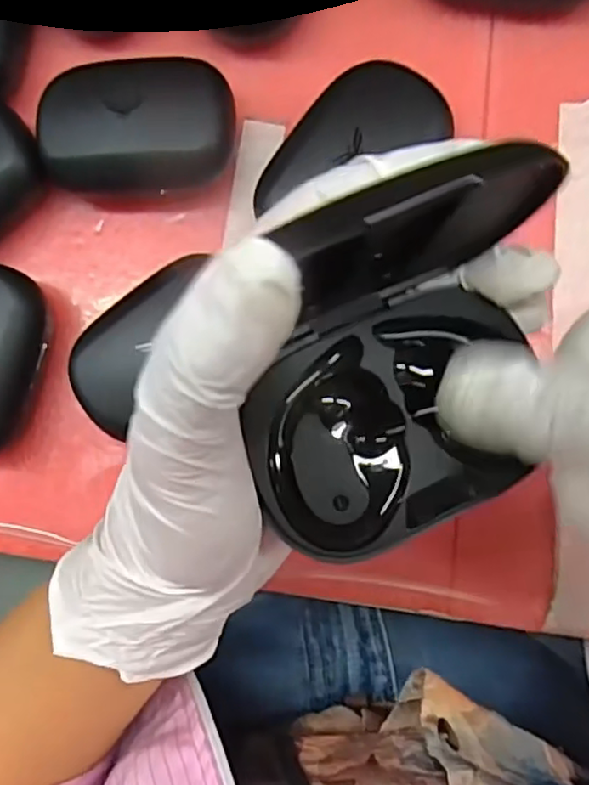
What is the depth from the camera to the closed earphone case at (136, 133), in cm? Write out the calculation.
Edge pixels: (36, 132), (235, 120)
Actual span across the line of sight ~ 8.8 cm
Span in the image = sqrt((235 - 36)**2 + (132 - 120)**2) = 199 px
Focal length ~ 640 px
Depth = focal length * actual span / span in the image = 640 * 8.8 / 199 = 28.3 cm
